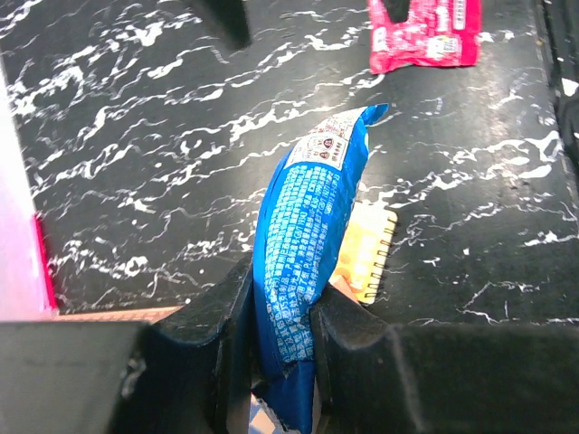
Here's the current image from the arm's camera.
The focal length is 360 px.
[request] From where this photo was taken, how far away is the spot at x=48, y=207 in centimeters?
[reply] about 55.7 centimeters
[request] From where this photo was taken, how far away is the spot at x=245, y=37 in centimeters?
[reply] about 18.4 centimeters
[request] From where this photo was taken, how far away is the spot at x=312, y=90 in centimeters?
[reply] about 40.1 centimeters
